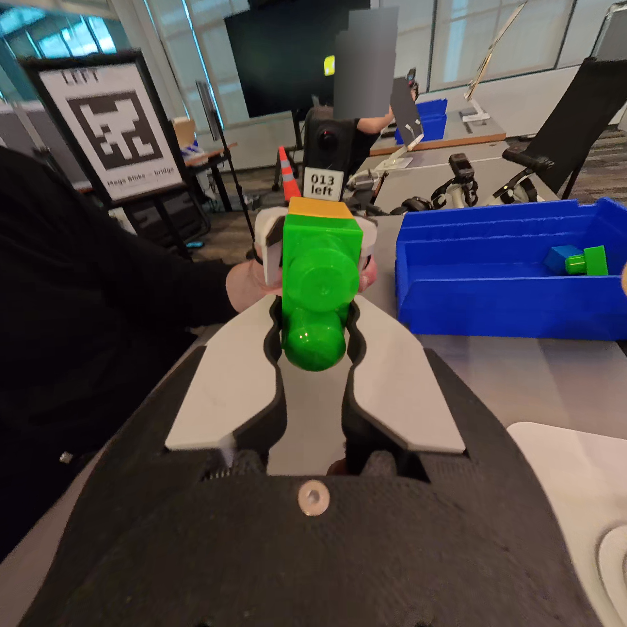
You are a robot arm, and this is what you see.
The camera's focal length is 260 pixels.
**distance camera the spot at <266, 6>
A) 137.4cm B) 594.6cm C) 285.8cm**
C

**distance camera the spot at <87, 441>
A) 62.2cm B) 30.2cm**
B

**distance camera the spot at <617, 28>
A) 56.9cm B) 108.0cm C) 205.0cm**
B

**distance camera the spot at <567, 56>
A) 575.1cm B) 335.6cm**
B

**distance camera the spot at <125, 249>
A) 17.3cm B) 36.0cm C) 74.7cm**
B

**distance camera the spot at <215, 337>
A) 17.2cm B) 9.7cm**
B

